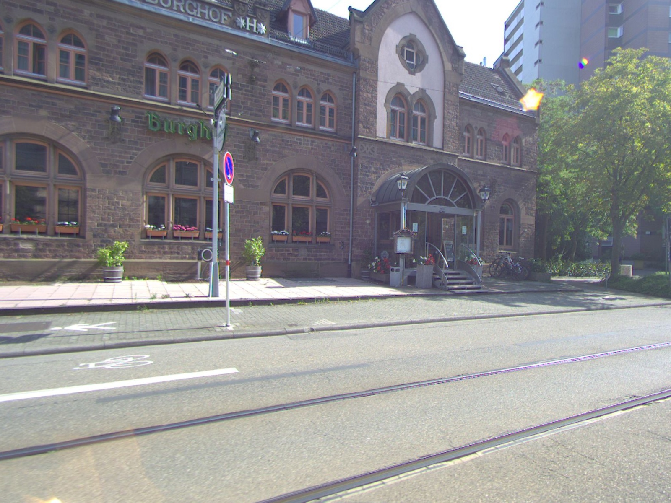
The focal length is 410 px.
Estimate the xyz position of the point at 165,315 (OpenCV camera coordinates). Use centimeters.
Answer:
(-358, 129, 897)

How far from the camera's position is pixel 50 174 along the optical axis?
1218 centimetres

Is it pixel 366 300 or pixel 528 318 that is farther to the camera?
pixel 366 300

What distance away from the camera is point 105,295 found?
10022 mm

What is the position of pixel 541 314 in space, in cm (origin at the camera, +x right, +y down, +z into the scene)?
(562, 164, 1089)

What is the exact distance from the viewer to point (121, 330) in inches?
301

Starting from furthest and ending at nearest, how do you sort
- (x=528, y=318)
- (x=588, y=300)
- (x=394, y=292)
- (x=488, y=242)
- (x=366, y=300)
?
(x=488, y=242) → (x=588, y=300) → (x=394, y=292) → (x=366, y=300) → (x=528, y=318)

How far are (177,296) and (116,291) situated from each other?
1661mm

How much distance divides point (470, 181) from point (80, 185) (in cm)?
1524

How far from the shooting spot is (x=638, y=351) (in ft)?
20.4

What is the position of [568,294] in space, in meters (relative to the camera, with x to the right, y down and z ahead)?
(8.66, 1.54, 14.80)

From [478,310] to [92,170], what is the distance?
11541 millimetres

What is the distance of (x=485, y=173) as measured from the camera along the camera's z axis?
19.5 meters

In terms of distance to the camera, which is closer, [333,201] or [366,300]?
[366,300]

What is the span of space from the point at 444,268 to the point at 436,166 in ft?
11.8

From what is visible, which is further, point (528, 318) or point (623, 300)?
point (623, 300)

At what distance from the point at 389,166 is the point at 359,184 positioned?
1.53m

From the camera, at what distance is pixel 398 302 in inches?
447

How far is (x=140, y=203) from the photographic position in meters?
13.2

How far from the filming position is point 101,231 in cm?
1258

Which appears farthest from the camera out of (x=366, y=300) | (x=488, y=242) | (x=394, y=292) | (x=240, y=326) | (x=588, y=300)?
(x=488, y=242)

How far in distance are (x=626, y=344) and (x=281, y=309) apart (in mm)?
7076

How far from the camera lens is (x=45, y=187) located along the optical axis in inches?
475
